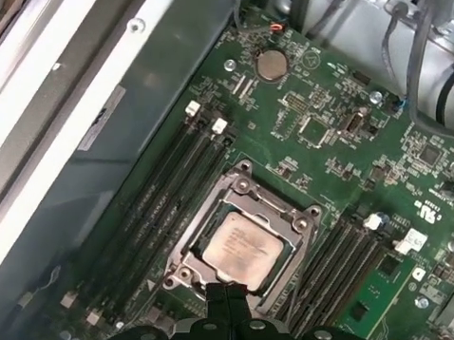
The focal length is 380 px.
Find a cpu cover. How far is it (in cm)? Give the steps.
Location: (274, 204)
Endpoints: (193, 216), (292, 278)
Apparent span = sqrt((292 - 193)^2 + (278 - 216)^2) = 117 px
Real span: about 7.8 cm
Distance = focal length * real span / apparent span = 380 * 7.8 / 117 = 25.3 cm
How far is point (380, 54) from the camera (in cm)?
26.7
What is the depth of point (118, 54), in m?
0.109
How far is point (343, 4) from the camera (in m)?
0.270
